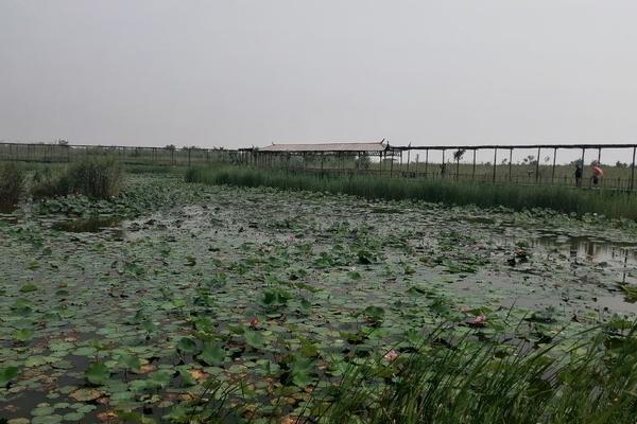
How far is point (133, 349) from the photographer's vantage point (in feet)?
11.5

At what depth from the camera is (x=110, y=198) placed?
47.6ft

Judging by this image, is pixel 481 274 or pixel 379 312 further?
pixel 481 274

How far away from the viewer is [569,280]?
641 centimetres

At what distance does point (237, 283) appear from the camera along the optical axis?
5.57 meters

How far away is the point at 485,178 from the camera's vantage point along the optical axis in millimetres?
27766

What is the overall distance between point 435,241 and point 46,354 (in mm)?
7233

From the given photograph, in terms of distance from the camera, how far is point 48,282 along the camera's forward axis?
5285 millimetres

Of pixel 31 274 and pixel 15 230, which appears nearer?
pixel 31 274

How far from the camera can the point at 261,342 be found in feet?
11.6

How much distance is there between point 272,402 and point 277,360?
61 centimetres

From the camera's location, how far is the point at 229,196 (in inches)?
730

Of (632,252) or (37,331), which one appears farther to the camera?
(632,252)

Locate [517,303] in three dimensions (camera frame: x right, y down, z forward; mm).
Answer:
(2086, 962, 5242)

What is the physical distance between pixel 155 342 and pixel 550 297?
4.19 metres

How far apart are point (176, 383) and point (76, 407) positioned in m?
0.57

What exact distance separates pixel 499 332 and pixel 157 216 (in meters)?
9.69

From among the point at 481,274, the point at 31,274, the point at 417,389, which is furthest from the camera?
the point at 481,274

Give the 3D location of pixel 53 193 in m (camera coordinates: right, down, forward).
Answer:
(-8.10, -0.57, 15.30)

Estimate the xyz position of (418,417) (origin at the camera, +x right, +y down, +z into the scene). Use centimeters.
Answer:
(46, 95, 231)

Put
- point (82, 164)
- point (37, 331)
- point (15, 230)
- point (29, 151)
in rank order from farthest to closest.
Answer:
1. point (29, 151)
2. point (82, 164)
3. point (15, 230)
4. point (37, 331)

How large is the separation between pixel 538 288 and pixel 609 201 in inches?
382

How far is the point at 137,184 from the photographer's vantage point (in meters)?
20.8
